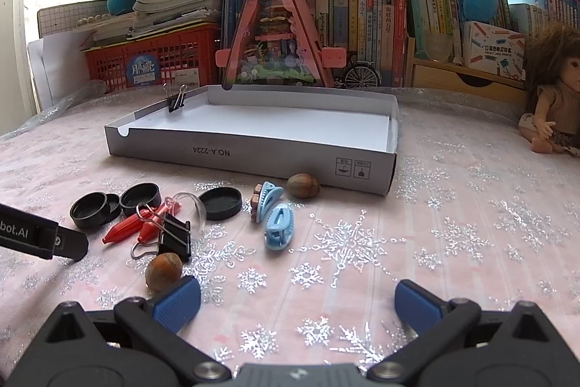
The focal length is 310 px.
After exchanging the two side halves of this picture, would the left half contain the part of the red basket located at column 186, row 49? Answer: No
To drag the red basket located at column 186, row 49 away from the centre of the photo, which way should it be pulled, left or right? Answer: Left
